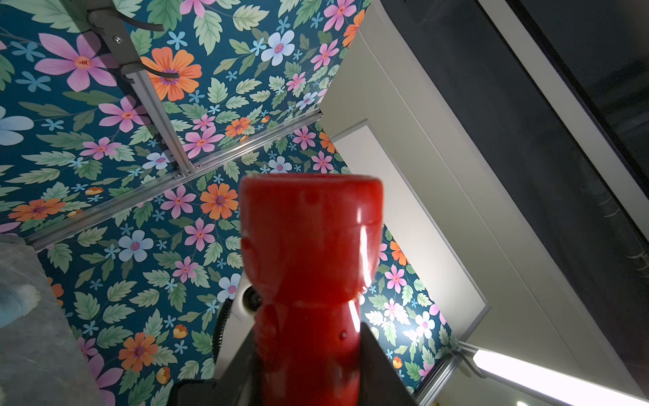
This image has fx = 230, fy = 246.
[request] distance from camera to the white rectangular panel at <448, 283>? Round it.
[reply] Roughly 103 centimetres.
